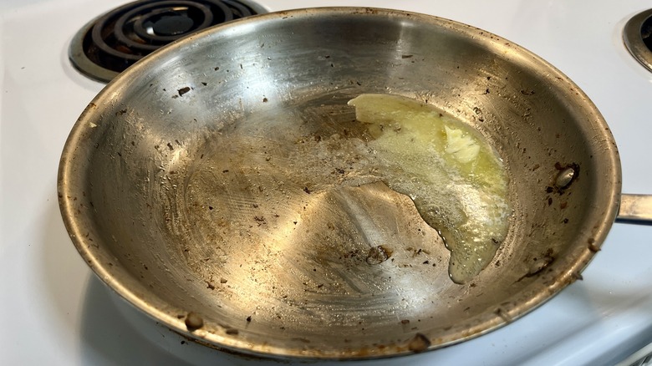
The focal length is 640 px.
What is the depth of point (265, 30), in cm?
34.6
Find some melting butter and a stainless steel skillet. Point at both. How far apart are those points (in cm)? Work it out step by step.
Melting butter: pixel (442, 176), depth ≈ 32.6 cm
Stainless steel skillet: pixel (301, 233), depth ≈ 30.1 cm
Offset across the image ≈ 7.6 cm
Depth offset = 32.6 − 30.1 = 2.5 cm
Total distance = √(offset across the image² + depth offset²) = √(7.6² + 2.5²) = 8.0 cm
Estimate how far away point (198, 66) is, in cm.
33.7
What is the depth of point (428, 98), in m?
0.359
